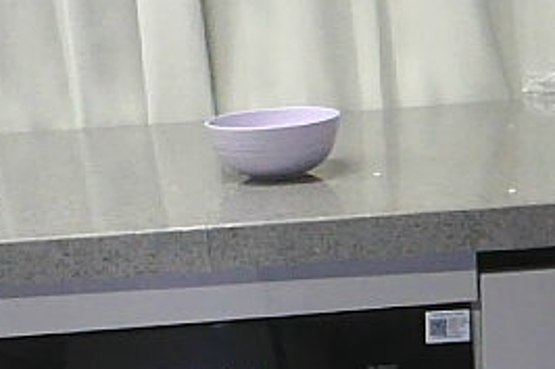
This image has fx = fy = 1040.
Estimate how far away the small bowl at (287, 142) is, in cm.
98.8
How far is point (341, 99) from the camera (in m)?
1.456
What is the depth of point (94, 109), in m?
1.448
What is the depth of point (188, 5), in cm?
139.7
